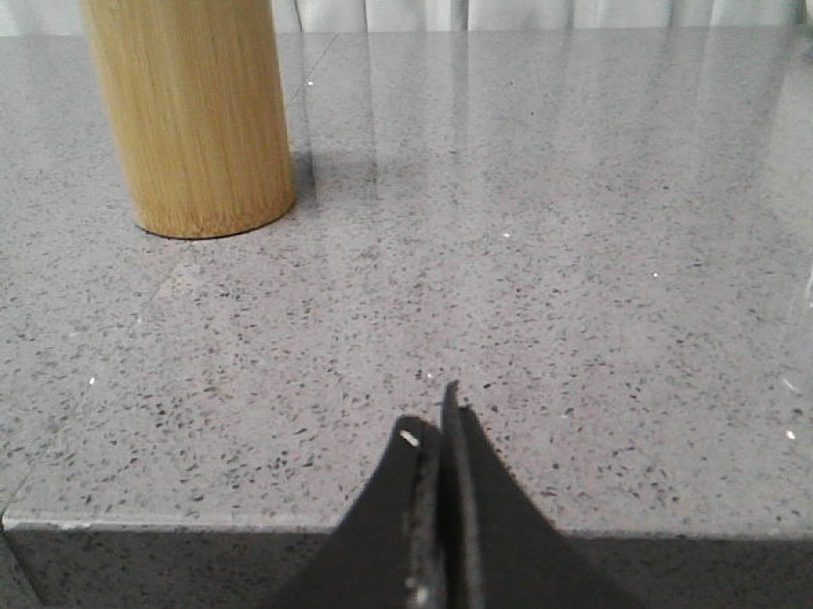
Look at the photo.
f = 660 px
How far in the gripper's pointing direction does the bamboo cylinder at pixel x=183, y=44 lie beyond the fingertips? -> Roughly 18.7cm
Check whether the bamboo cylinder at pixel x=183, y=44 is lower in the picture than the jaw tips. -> No
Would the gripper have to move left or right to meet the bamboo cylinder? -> Left
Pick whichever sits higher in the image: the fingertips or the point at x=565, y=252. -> The point at x=565, y=252
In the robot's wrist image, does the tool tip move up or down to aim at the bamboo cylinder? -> Up
